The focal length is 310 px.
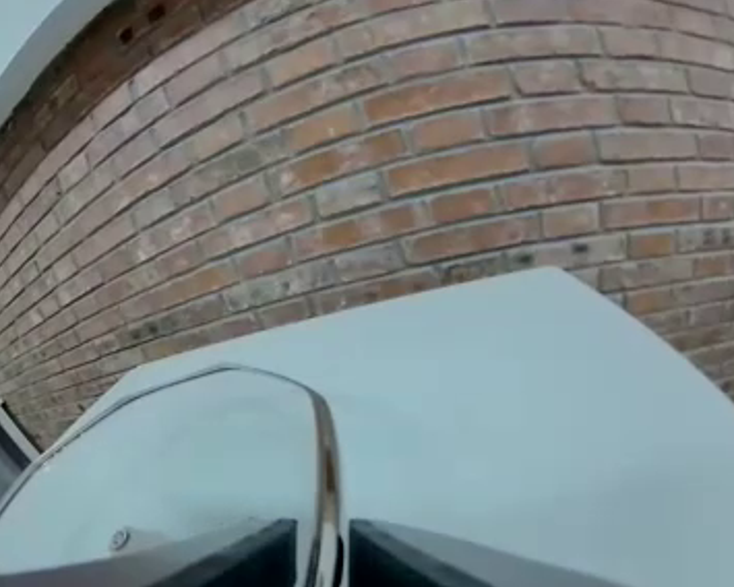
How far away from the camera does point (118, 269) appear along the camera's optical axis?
596 mm

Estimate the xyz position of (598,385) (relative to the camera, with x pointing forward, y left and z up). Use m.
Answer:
(0.201, -0.174, -0.059)

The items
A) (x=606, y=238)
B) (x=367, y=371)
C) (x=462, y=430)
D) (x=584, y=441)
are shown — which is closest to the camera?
(x=584, y=441)

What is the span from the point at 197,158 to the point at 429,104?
0.400 m

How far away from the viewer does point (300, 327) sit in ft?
1.515

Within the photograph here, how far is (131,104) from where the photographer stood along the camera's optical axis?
0.480m

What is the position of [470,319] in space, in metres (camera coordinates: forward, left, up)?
(0.348, -0.116, -0.026)

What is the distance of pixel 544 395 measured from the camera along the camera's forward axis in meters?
0.209

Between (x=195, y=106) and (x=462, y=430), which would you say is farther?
(x=195, y=106)

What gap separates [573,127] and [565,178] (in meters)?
0.086

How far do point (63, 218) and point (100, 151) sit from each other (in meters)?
0.210

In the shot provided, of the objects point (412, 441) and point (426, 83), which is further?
point (426, 83)

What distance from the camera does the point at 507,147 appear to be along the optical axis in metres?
0.486

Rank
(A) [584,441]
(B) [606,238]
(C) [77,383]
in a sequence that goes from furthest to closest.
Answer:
1. (C) [77,383]
2. (B) [606,238]
3. (A) [584,441]

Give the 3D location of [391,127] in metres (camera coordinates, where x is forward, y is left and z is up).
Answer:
(0.490, -0.043, 0.265)

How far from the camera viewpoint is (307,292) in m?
0.590

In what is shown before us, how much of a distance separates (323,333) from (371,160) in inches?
11.56

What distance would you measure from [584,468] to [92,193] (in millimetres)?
884

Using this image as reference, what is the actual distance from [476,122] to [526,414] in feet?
1.487

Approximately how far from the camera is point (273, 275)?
1.911 ft

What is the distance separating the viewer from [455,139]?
48.9cm

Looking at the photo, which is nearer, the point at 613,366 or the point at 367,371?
the point at 613,366

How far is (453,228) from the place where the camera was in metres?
0.535
